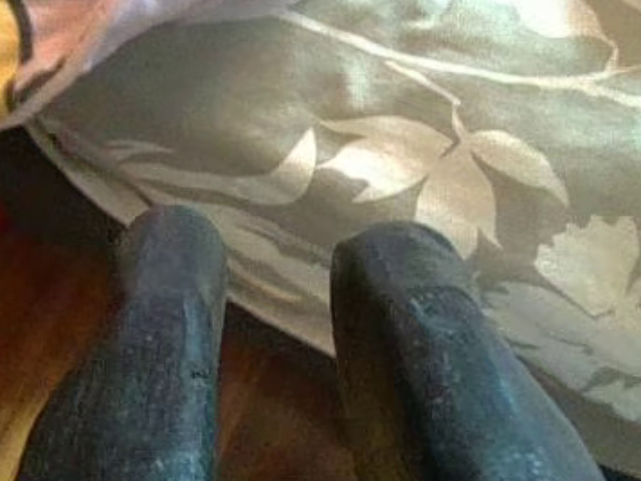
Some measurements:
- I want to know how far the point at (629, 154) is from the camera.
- 26 centimeters.
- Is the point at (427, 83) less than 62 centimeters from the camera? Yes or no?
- Yes.
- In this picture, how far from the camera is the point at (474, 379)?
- 7 centimeters.
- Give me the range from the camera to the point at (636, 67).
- 26 centimeters.
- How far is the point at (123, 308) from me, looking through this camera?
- 7 centimeters.
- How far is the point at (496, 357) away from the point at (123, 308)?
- 4 centimeters.
